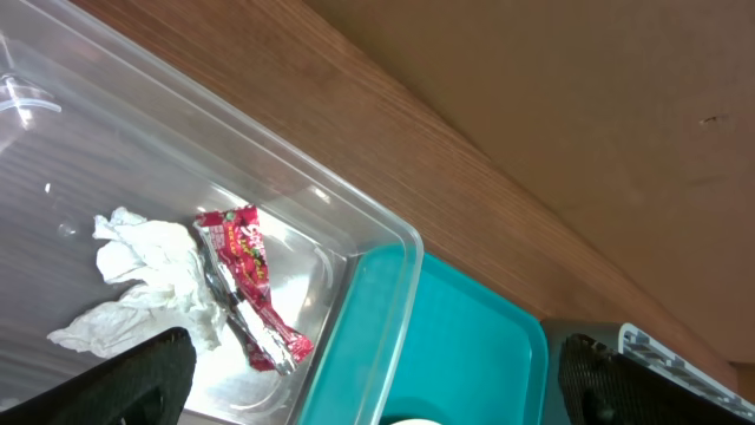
Do we move right or left to line up with the red-and-white wrapper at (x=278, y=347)?
=> left
Quick one: is the white napkin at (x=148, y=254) leftward of the tool tip? Write 1 for yes and 0 for no.
=> 1
By how much should the gripper move forward to bring its tips level with the white napkin (millimeters)? Leave out the unit.
=> 158
